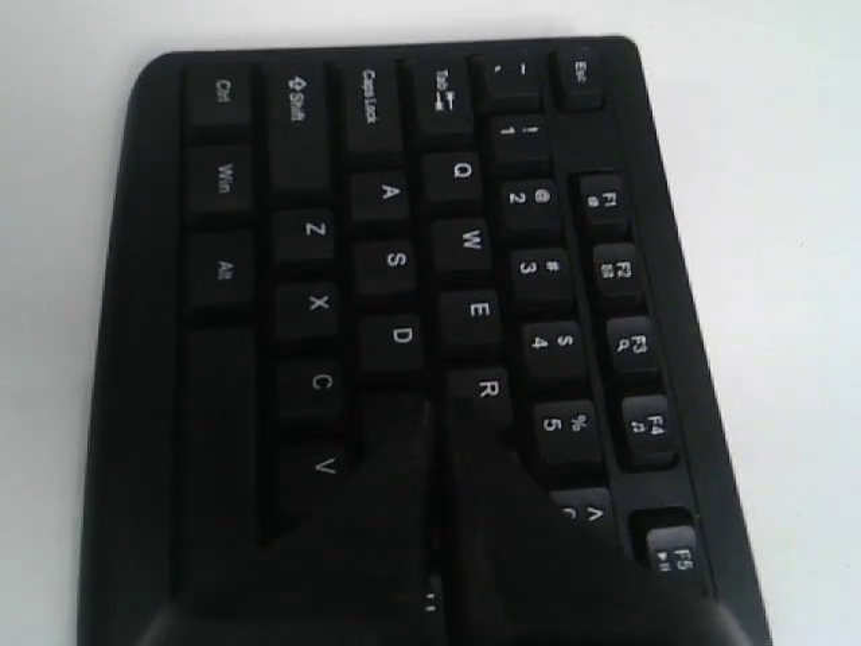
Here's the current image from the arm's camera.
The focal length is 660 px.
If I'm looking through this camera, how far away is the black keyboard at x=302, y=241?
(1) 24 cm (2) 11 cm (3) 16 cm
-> (3)
